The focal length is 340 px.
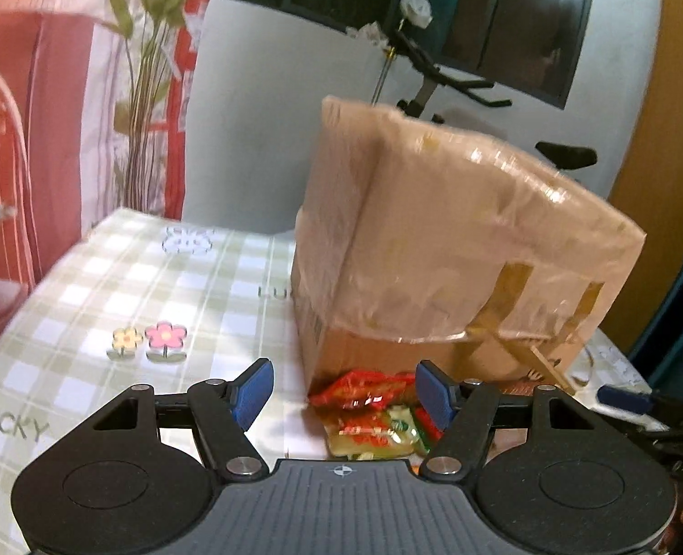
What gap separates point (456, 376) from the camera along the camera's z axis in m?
0.266

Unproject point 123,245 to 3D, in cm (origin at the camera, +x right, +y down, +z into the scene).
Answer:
(-28.9, -4.4, 38.3)

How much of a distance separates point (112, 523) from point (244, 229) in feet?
4.617

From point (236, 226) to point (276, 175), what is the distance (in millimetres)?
267

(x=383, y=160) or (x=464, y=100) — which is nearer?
(x=383, y=160)

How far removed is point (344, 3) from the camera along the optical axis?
1229 mm

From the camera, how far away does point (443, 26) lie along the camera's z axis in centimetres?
139.5

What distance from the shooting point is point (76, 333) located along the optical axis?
0.245 meters

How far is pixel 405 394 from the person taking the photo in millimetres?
263

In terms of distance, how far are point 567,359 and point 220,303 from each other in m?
0.374

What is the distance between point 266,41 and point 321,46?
290 mm

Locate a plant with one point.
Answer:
(141,115)

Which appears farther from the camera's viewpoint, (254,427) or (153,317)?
(153,317)

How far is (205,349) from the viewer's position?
11.20 inches

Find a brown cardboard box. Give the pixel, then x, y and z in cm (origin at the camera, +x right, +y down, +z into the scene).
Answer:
(441, 233), at (5.6, -2.5, 18.5)

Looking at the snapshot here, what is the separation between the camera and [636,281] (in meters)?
0.646

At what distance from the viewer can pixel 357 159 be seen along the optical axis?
175 mm

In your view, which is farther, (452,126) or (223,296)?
(452,126)

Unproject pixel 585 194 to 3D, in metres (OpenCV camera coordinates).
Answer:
(0.161, -0.056, 0.177)
